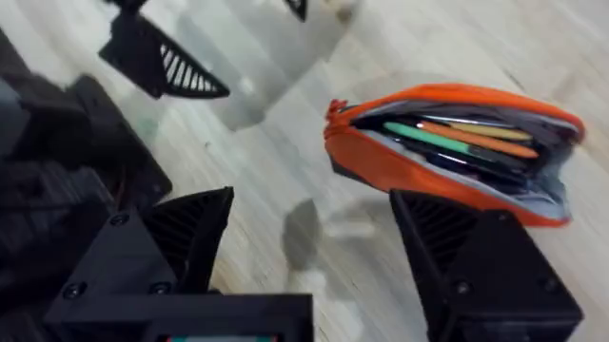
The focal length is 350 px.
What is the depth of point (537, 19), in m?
0.37
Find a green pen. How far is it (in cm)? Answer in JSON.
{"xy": [402, 129], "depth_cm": 34.1}
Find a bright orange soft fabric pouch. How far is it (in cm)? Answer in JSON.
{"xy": [390, 171], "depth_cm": 33.3}
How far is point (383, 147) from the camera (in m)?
0.31
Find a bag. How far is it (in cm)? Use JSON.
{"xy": [491, 177], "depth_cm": 33.4}
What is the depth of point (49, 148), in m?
0.33
